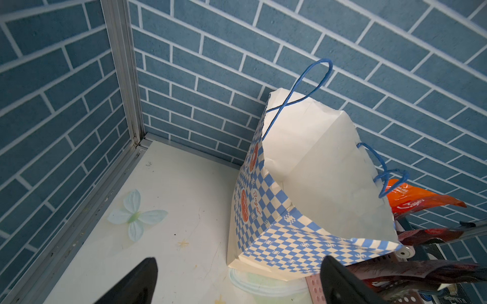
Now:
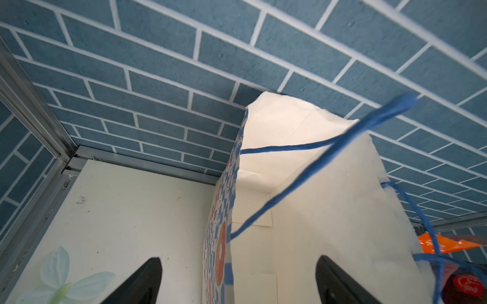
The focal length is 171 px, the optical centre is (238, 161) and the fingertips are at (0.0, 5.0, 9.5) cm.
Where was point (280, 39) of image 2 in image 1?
[291, 59]
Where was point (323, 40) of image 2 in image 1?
[316, 60]
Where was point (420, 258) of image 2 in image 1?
[377, 178]
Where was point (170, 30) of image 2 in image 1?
[229, 54]
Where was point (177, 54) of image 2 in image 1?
[230, 67]
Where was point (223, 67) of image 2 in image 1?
[256, 76]
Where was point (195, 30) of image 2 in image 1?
[242, 54]
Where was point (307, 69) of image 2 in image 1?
[307, 78]
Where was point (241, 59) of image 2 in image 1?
[267, 71]
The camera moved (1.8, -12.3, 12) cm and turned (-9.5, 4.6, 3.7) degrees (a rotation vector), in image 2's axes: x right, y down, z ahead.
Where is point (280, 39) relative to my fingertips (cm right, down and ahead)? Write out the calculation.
Match in image 1: (291, 59)
Lens distortion: small, but non-square pixels can throw off triangulation
Estimated depth ≈ 20.3 cm
Right of the camera ≈ 5.0 cm
Down from the camera ≈ -13.6 cm
Offset = (right, down, depth) - fingertips = (5.0, -13.6, 20.3) - (0.0, 5.0, 9.5) = (5.0, -18.6, 10.8) cm
Between the fingers? no
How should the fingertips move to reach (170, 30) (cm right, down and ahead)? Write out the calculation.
Match in image 1: (229, 54)
Lens distortion: small
Corrected for the turn = (229, 54) rotated by (9.5, -4.6, -3.7) degrees = (204, 10)
Parallax in x = 204 - 170 = 34 px
Pixels from centre = 204 - 238 = -34 px
Depth = (focal length · move right - pixels from centre · move ahead) / parallax = (171 · 1.8 - (-34) · 12) / 34 = (307.8 - (-408)) / 34 = 715.8 / 34 = 21.1 cm
Right of the camera ≈ -8.4 cm
Down from the camera ≈ -15.2 cm
Offset = (right, down, depth) - fingertips = (-8.4, -15.2, 21.1) - (0.0, 5.0, 9.5) = (-8.4, -20.2, 11.6) cm
Between the fingers? no
